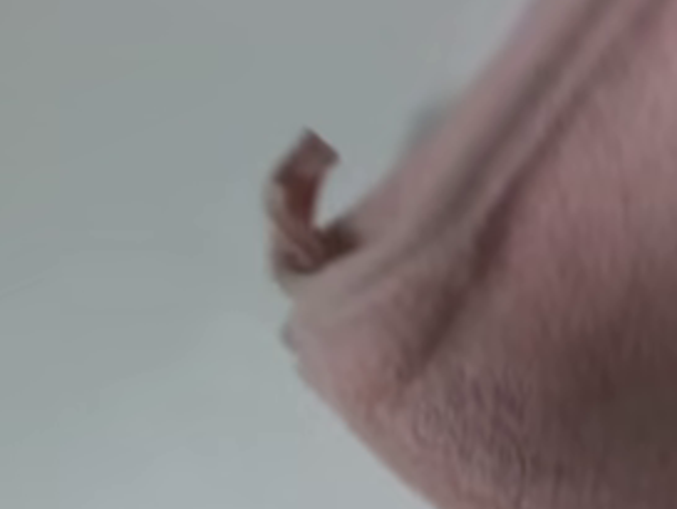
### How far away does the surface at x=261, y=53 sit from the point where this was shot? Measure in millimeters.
277 millimetres.

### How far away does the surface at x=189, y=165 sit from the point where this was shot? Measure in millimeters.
279 millimetres.

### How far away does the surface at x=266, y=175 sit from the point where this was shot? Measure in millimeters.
274 millimetres.

